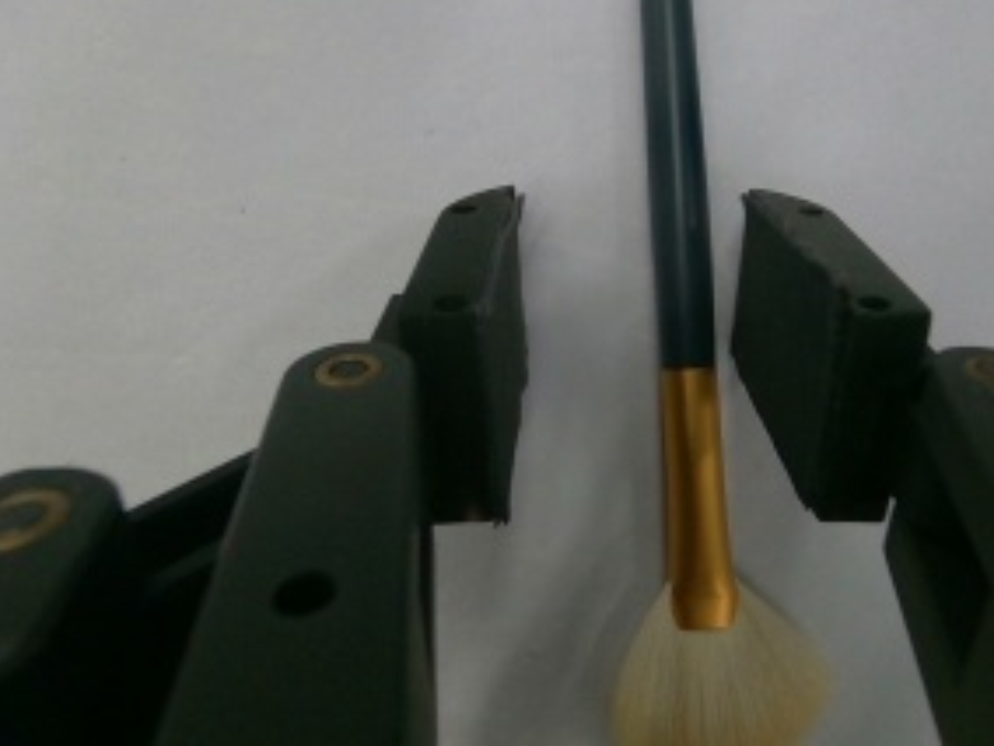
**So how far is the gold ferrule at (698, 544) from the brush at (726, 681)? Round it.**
Straight line: 2 cm.

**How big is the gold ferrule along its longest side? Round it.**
I'd say 4 cm.

